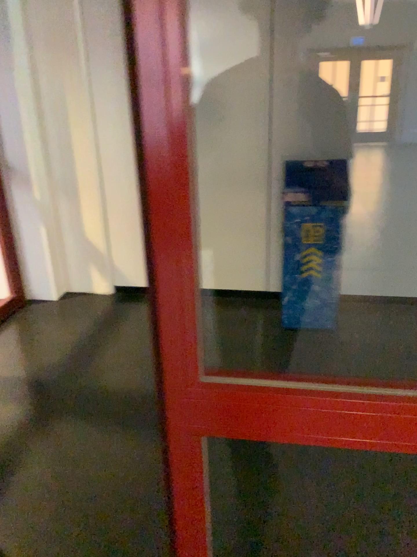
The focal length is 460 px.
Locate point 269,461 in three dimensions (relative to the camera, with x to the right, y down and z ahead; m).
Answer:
(0.27, 0.83, 2.04)

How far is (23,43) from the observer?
122 inches

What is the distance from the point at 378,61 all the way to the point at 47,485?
9.68 feet

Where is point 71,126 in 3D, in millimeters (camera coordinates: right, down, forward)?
(-979, -1051, 3348)

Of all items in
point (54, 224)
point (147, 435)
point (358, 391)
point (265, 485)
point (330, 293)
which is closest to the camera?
point (358, 391)

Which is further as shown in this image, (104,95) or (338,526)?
(104,95)

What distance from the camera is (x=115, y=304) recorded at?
3.59 metres

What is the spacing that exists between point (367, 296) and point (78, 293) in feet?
7.46

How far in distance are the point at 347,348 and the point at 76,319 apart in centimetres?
189

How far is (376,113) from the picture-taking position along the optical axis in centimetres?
297

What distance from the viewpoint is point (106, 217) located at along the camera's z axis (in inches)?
141

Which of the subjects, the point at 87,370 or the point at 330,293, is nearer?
the point at 87,370

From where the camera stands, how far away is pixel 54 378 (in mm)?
2668

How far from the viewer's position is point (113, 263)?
12.1ft

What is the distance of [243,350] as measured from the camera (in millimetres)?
2877

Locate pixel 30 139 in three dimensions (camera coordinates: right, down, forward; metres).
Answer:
(-1.26, -0.94, 3.29)

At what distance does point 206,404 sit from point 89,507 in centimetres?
140

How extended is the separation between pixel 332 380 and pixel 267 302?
2.71m

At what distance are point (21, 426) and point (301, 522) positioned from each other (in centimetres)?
139

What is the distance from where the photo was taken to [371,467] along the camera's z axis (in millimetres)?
1981

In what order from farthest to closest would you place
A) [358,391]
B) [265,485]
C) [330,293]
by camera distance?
[330,293] > [265,485] > [358,391]

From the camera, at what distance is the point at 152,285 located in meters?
0.70

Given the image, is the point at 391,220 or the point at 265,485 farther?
the point at 391,220
